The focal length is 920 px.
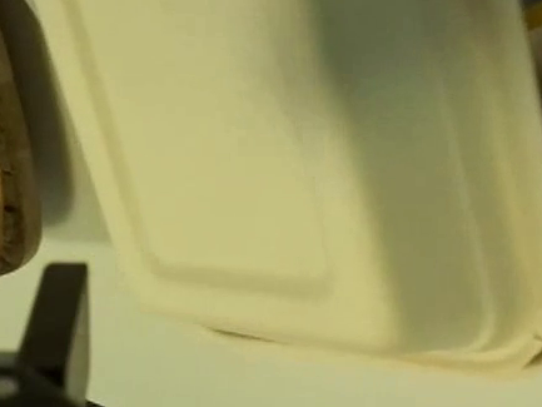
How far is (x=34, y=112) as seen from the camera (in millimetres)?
533

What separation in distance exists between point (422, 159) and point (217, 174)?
0.057m

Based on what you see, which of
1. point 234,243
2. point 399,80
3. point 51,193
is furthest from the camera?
point 51,193

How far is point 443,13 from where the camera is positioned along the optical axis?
0.691ft

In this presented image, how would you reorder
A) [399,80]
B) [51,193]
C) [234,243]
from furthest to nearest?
[51,193], [234,243], [399,80]

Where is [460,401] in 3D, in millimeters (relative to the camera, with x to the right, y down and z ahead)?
(94, 100, 478)

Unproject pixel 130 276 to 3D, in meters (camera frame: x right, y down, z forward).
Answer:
(-0.046, 0.023, 0.293)

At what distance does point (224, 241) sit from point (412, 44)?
7.8 cm

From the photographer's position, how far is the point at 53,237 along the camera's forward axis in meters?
0.588

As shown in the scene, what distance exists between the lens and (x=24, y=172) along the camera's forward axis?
493mm

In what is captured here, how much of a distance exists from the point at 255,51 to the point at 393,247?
5.7cm

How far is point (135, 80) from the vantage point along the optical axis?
0.837 feet

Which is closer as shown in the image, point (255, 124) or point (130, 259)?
point (255, 124)

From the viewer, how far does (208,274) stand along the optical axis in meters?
0.267

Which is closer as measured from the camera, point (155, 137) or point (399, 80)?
point (399, 80)

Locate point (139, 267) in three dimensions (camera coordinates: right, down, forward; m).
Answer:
(-0.042, 0.020, 0.288)

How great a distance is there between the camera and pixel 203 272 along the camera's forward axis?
0.268 metres

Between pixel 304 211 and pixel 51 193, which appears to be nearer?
pixel 304 211

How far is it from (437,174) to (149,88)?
82 mm

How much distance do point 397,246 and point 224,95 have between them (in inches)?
2.25

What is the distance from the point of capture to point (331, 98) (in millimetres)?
213

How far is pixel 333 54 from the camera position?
20.9cm

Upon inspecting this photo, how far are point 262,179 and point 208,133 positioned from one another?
0.80 inches
